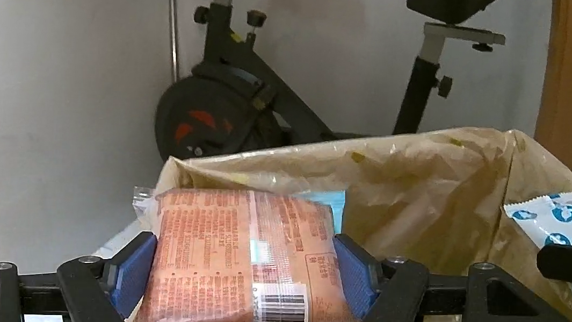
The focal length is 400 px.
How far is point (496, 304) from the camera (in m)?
0.079
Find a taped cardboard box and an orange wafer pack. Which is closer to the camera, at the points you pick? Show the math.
Taped cardboard box: pixel (427, 197), depth ≈ 30.1 cm
Orange wafer pack: pixel (245, 272), depth ≈ 12.9 cm
Comparison: 12.9 < 30.1
Answer: orange wafer pack
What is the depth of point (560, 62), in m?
0.470
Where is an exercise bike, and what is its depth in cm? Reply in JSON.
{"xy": [224, 109], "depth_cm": 119.4}
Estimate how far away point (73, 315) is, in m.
0.072
